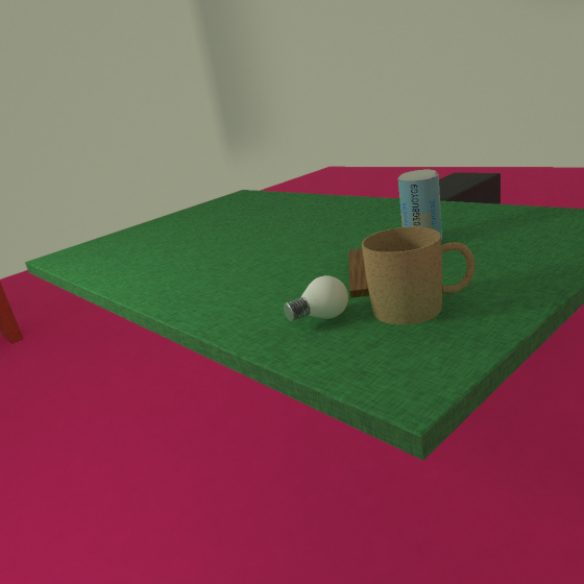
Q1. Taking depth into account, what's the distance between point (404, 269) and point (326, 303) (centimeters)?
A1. 11 cm.

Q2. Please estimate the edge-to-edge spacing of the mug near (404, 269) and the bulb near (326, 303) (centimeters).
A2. 3 cm.

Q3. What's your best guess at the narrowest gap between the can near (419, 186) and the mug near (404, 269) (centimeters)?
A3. 18 cm.

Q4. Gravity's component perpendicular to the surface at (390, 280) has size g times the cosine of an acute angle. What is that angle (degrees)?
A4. 88 degrees.

